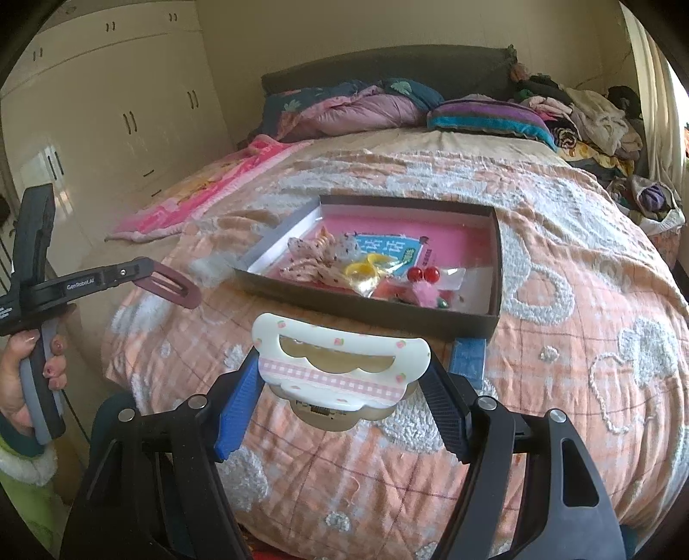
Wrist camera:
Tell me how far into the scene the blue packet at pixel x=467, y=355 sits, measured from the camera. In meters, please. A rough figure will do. Its depth is about 0.19 m.
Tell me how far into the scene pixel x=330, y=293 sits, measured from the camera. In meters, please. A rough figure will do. Its depth is about 0.25 m.
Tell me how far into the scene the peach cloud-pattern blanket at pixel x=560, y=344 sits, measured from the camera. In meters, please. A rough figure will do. Its depth is about 0.18 m.
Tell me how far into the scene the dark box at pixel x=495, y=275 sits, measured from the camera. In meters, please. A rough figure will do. Its depth is about 0.24 m.
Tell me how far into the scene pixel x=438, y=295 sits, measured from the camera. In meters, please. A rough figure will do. Its depth is about 0.23 m.
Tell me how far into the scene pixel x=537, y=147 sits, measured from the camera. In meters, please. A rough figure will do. Its depth is about 0.73 m.
